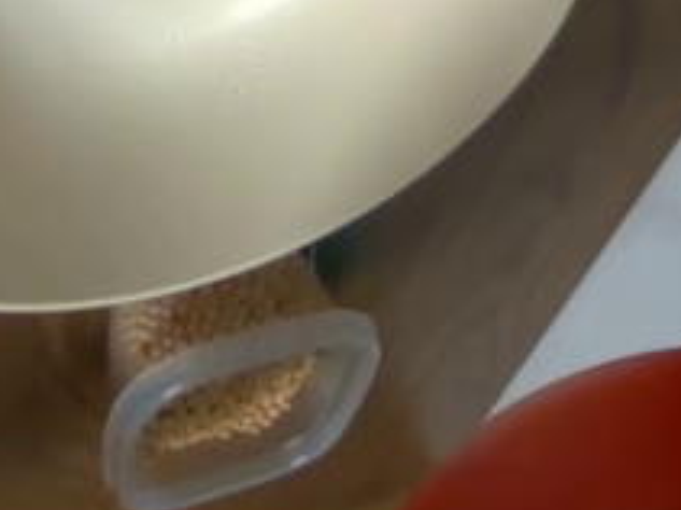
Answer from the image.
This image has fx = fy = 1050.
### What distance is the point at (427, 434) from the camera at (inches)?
34.9 inches.

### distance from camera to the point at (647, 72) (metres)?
0.487 metres.

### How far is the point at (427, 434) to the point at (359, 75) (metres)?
0.656 metres.

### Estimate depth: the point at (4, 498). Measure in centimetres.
62.1 centimetres.

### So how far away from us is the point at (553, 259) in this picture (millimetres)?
647 millimetres.

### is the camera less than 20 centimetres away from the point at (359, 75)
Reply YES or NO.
NO.

